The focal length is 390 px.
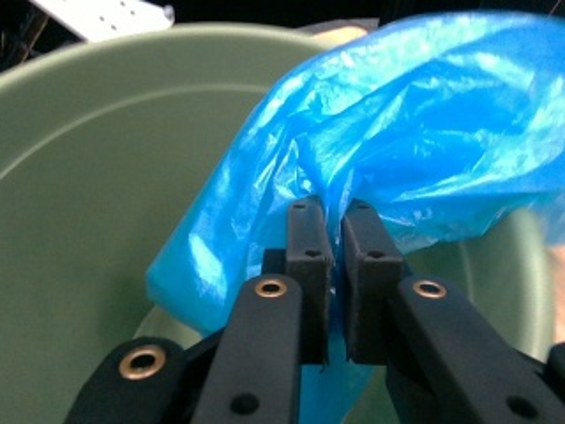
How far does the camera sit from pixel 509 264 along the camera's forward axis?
125mm

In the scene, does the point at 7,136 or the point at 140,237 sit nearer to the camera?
the point at 7,136

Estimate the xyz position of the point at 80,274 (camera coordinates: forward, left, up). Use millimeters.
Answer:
(212, 111, -35)

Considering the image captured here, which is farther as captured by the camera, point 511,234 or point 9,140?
point 9,140

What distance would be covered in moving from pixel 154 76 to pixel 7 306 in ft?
0.412

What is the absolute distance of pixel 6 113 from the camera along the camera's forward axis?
0.528ft

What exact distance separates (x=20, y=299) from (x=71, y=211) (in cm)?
4.8

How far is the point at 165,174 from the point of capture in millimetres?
225

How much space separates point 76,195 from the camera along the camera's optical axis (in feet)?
0.652

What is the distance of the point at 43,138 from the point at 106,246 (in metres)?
0.072

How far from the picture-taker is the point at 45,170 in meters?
0.182

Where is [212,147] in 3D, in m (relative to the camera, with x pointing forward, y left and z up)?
(0.225, 0.040, 0.038)

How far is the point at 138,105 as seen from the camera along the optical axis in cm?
20.1

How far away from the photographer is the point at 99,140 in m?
0.198

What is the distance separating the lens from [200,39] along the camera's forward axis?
19.1cm

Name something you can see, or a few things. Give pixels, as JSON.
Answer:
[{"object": "bag", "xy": [461, 133]}]

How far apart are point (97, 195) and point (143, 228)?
1.46 inches

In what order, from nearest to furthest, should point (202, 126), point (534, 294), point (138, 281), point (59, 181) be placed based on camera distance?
point (534, 294), point (59, 181), point (202, 126), point (138, 281)
